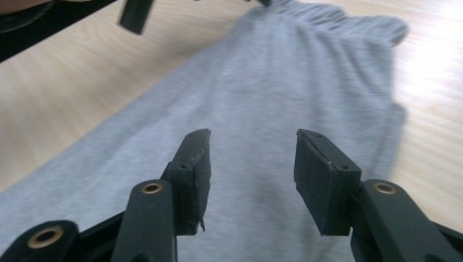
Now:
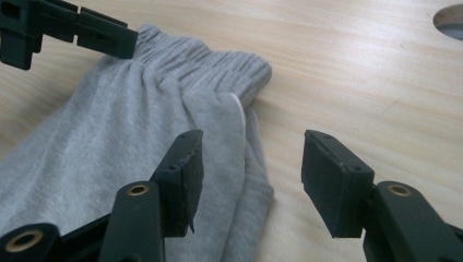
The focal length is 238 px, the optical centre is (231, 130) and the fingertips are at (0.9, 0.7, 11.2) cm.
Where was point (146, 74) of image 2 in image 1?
[300, 23]
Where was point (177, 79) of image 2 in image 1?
[327, 29]
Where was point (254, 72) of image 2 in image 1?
[396, 30]
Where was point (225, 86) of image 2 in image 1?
[374, 35]
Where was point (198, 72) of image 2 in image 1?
[341, 28]
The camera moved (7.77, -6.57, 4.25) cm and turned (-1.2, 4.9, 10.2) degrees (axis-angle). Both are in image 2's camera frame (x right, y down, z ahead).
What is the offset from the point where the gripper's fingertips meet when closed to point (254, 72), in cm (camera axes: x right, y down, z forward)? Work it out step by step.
In image 1: (396, 30)
Lens distortion: small
With the camera's turn undone = (396, 30) rotated by (1.2, -4.9, -10.2) degrees = (350, 4)
Shift in x = 350 - 254 = 96 px
Pixels from centre = 350 - 231 = 119 px
Depth = (focal length × move right - pixels from centre × move ahead) / shift = (238 × 7.77 - 119 × 4.25) / 96 = (1849.26 - 505.75) / 96 = 1343.51 / 96 = 14.0 cm
Right of the camera = (x - centre x) × depth / focal length = (254 - 231) × 14.0 / 238 = 1.4 cm
Down from the camera = (y - centre y) × depth / focal length = (72 - 130) × 14.0 / 238 = -3.4 cm
Offset = (right, down, depth) - fingertips = (1.4, -3.4, 14.0) - (0.9, 0.7, 11.2) = (0.5, -4.1, 2.8) cm
Between the fingers? no
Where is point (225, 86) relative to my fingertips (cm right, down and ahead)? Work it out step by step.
In image 1: (374, 35)
Lens distortion: small
With the camera's turn undone = (374, 35) rotated by (1.2, -4.9, -10.2) degrees = (330, 12)
Shift in x = 330 - 225 = 105 px
Pixels from centre = 330 - 231 = 99 px
Depth = (focal length × move right - pixels from centre × move ahead) / shift = (238 × 7.77 - 99 × 4.25) / 105 = (1849.26 - 420.75) / 105 = 1428.51 / 105 = 13.6 cm
Right of the camera = (x - centre x) × depth / focal length = (225 - 231) × 13.6 / 238 = -0.3 cm
Down from the camera = (y - centre y) × depth / focal length = (86 - 130) × 13.6 / 238 = -2.5 cm
Offset = (right, down, depth) - fingertips = (-0.3, -2.5, 13.6) - (0.9, 0.7, 11.2) = (-1.2, -3.2, 2.4) cm
Between the fingers? no
